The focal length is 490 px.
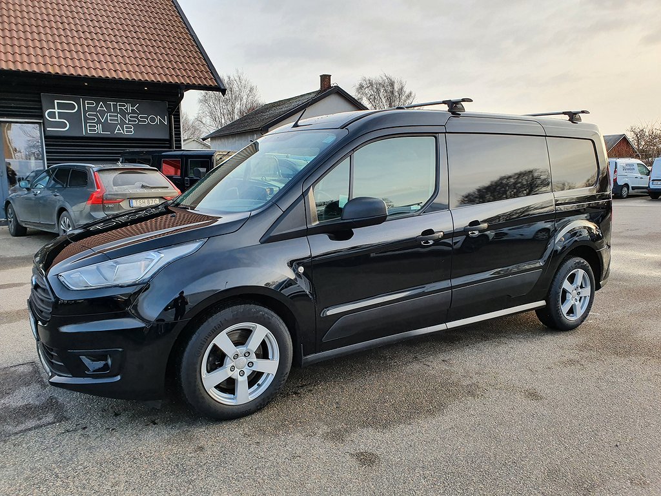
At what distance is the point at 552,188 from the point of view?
4281 millimetres

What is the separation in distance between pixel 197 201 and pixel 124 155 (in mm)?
9787

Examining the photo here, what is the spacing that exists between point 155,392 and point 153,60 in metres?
12.9

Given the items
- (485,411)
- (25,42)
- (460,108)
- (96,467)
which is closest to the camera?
(96,467)

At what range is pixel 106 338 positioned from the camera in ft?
8.65

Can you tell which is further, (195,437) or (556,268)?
(556,268)

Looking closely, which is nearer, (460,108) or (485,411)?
(485,411)

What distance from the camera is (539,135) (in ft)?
14.0

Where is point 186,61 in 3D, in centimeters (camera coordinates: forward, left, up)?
(1398, 410, 531)

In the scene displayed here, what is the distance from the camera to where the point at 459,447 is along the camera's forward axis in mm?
2680

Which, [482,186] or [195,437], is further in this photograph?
[482,186]

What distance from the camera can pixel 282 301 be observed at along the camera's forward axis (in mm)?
2977

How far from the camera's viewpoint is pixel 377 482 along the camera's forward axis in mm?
2389

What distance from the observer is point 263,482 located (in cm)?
238

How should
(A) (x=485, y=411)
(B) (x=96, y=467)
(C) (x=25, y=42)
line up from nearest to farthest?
(B) (x=96, y=467) < (A) (x=485, y=411) < (C) (x=25, y=42)

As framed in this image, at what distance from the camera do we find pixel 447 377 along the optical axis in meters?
3.55

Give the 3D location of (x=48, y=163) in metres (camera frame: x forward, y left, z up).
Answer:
(13.12, 7.53, 2.25)

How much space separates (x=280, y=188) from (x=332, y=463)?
5.42 ft

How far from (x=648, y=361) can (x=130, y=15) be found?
15.6 metres

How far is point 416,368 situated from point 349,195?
1.42 m

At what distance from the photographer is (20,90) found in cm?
1247

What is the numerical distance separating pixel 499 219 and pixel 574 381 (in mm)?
1300

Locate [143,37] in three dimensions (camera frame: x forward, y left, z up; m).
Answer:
(14.04, 5.33, 6.02)
